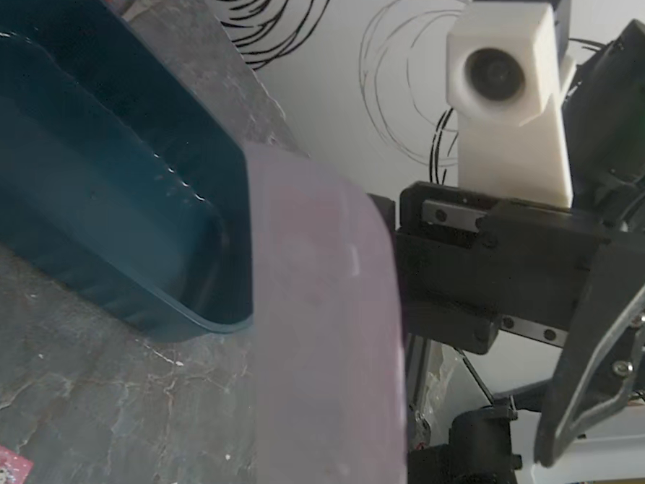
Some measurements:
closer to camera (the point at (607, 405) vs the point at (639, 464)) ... the point at (607, 405)
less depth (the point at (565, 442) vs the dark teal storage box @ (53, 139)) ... the point at (565, 442)
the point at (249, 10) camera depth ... 644 mm
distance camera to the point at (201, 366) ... 400 mm
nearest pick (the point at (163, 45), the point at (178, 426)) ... the point at (178, 426)
